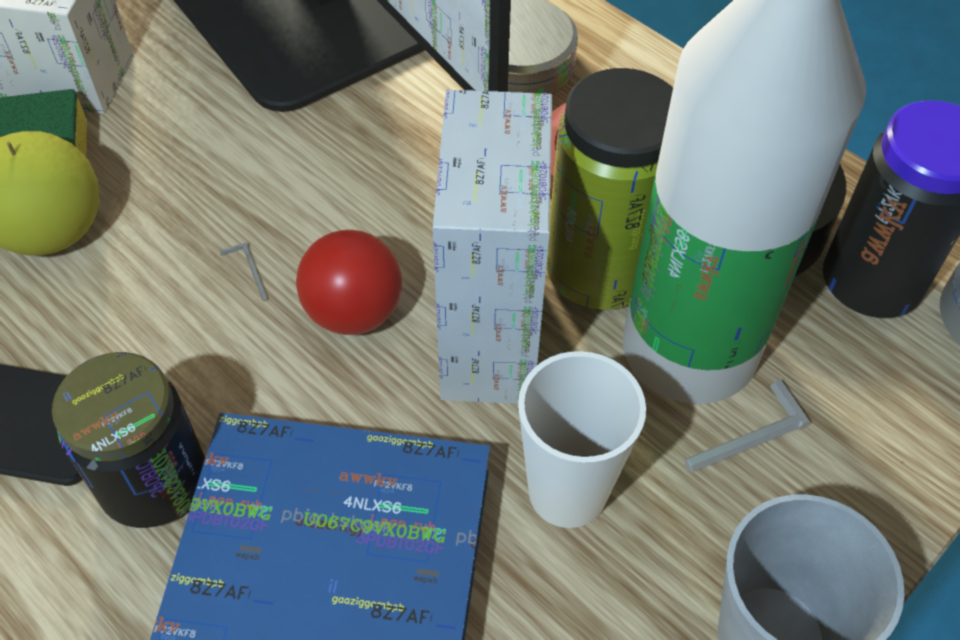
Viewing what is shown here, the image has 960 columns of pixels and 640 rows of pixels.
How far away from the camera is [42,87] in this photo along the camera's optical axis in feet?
2.672

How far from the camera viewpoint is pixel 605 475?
1.893 feet

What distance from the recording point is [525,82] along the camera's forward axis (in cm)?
81.9

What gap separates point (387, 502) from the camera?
616 millimetres

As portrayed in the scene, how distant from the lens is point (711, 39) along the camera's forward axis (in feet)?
1.658

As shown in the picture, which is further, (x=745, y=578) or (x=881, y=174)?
(x=881, y=174)

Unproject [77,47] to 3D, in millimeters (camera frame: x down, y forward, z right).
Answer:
(-191, 774, -282)

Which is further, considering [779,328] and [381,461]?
[779,328]

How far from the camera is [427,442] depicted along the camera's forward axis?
2.091 ft

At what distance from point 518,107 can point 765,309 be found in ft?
0.580

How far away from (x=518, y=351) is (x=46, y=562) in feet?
0.966

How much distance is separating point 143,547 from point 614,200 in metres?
0.335

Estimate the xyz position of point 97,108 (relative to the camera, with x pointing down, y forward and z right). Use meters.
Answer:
(-0.157, 0.823, -0.285)

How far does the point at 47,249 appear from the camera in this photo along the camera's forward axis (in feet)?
2.375

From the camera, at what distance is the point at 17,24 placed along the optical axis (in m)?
0.765

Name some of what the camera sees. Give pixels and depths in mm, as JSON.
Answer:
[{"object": "jar", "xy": [604, 183], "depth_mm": 624}, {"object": "ball", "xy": [349, 282], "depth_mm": 667}]

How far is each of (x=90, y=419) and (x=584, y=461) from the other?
254 millimetres

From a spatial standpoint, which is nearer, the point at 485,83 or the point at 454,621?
the point at 454,621
